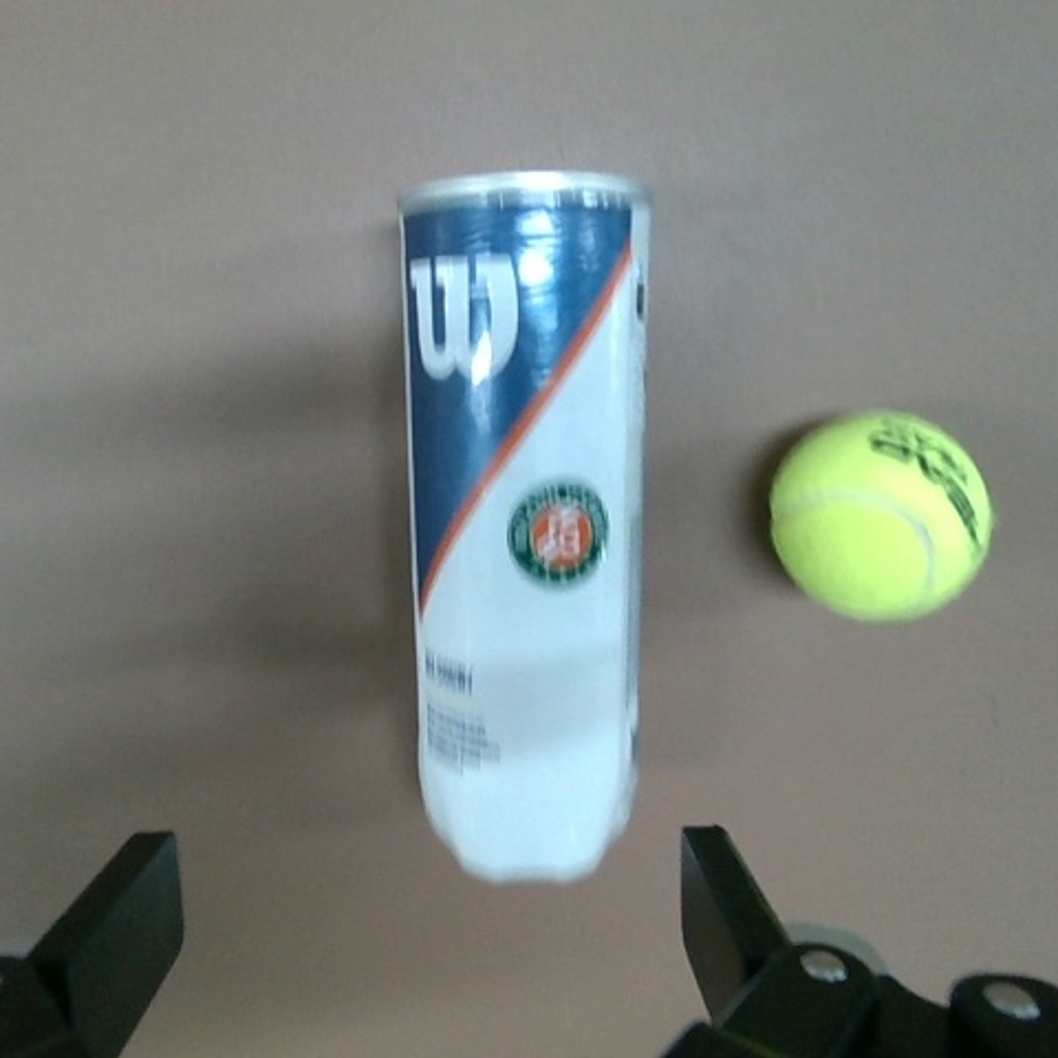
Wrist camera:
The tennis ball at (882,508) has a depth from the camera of 25.2 centimetres.
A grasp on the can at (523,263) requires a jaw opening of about 6.7 centimetres.
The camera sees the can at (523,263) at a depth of 21.7 centimetres.
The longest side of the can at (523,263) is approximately 21.0 centimetres.
